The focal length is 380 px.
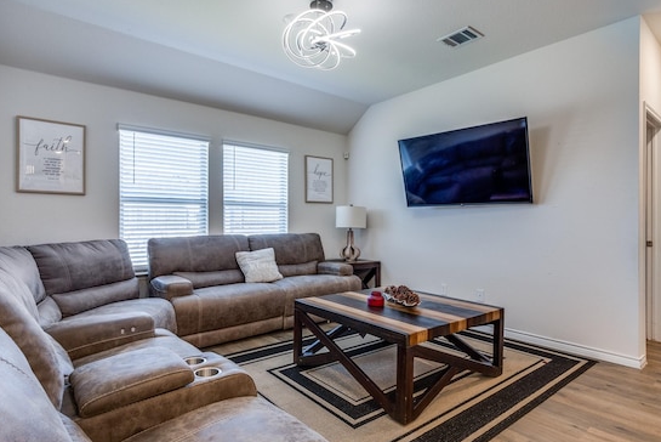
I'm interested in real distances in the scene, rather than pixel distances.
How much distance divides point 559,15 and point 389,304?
2.55 m

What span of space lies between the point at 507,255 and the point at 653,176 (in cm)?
149

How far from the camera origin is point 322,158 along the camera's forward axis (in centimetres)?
530

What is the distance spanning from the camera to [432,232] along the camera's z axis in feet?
14.2

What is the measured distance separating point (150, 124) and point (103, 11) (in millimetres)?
1217

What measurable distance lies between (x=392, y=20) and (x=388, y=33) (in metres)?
0.22

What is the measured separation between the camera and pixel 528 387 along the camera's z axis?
2523 mm

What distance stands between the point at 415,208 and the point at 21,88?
3953 mm

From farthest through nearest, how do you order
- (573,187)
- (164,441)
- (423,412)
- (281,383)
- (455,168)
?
1. (455,168)
2. (573,187)
3. (281,383)
4. (423,412)
5. (164,441)

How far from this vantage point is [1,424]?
552 mm

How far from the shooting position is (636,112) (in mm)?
2881

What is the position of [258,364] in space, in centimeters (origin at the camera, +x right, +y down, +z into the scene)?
(-55, 112, 293)

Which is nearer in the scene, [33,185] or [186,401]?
[186,401]

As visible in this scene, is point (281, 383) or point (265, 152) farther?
point (265, 152)

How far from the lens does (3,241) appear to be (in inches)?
124

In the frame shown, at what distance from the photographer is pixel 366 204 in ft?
17.0

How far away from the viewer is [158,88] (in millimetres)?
3827

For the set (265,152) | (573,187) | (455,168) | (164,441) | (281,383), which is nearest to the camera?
(164,441)

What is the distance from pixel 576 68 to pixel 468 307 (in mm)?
2268

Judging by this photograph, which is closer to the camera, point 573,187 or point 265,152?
point 573,187

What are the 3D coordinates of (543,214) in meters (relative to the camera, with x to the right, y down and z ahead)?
(1.93, -0.06, 3.40)

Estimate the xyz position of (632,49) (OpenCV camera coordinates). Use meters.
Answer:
(2.33, -1.32, 2.90)

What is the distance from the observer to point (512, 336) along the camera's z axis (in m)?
3.58
